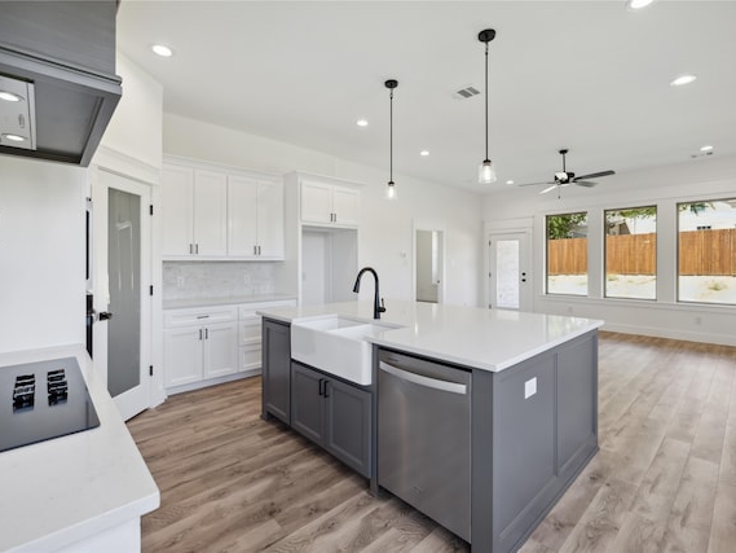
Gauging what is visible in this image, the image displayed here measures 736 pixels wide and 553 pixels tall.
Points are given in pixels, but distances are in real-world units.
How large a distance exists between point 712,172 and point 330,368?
6978mm

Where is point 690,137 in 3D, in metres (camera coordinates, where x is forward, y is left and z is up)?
(4.70, -4.24, 1.82)

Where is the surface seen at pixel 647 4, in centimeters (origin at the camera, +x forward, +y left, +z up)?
(225, -176, 171)

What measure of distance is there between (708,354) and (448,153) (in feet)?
15.4

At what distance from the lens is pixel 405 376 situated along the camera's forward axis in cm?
182

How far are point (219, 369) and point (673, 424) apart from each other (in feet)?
13.8

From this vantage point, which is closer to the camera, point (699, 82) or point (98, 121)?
point (98, 121)

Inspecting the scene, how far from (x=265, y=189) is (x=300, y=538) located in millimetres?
3721

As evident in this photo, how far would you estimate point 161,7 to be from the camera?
2.42 meters

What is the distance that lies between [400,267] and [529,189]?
11.3ft

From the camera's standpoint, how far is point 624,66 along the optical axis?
3028mm

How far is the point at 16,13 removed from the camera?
706 mm

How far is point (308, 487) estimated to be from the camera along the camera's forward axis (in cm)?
218

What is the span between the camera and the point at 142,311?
10.9 ft

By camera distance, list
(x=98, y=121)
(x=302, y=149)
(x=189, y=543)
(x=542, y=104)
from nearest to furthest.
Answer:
1. (x=98, y=121)
2. (x=189, y=543)
3. (x=542, y=104)
4. (x=302, y=149)

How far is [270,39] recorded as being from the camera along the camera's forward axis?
9.02 feet

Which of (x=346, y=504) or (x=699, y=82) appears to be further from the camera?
(x=699, y=82)

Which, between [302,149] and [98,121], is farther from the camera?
[302,149]

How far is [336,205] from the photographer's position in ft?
16.4

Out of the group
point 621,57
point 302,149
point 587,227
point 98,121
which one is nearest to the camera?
point 98,121

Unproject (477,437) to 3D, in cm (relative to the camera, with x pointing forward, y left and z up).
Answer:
(156, -47, -69)

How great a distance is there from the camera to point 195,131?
4.34 m

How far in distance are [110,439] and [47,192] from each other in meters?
1.65
